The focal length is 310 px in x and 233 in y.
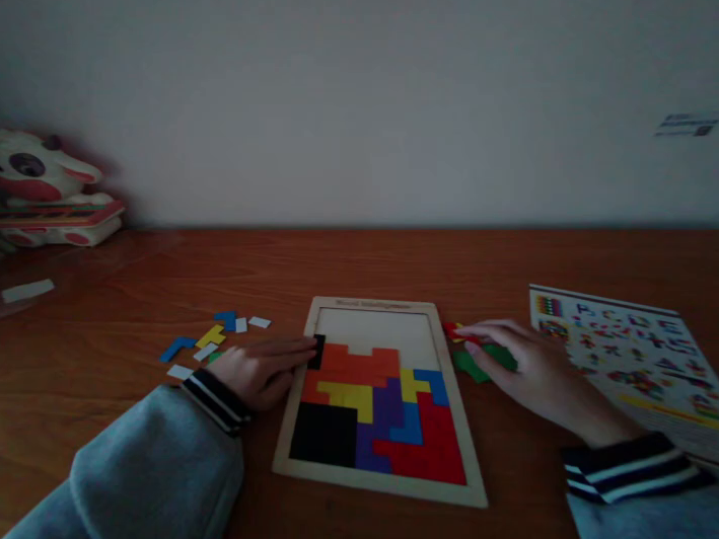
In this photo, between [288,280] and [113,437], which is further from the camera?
[288,280]

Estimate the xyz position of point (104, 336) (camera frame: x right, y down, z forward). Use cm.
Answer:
(-36.4, 12.9, 40.8)

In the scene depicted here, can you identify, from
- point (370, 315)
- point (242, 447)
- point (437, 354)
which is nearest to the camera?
point (242, 447)

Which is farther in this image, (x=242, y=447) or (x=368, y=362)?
(x=368, y=362)

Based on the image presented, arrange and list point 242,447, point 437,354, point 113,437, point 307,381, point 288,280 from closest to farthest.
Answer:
point 113,437 < point 242,447 < point 307,381 < point 437,354 < point 288,280

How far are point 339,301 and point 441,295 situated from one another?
154 millimetres

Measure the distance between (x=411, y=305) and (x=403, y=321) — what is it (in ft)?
0.13

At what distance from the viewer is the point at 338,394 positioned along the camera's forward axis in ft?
1.20

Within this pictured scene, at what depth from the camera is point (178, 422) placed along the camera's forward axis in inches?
10.76

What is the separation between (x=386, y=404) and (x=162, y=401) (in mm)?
220

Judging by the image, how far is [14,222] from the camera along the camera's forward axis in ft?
1.68

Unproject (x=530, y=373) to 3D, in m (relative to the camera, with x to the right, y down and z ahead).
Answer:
(0.153, 0.124, 0.345)

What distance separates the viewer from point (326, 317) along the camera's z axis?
1.501 ft

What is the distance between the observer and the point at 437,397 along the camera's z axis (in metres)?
0.37

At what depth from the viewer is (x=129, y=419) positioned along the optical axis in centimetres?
27.1

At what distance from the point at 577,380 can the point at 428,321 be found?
0.16m

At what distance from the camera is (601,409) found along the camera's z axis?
32.3 cm

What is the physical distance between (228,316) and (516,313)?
407 millimetres

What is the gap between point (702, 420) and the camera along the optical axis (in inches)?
15.48

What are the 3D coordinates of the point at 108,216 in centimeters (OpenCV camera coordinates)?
(-53.7, -14.5, 57.3)

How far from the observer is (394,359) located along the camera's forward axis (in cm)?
40.6

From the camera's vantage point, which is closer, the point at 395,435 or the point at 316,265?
the point at 395,435

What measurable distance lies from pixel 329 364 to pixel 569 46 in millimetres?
1728
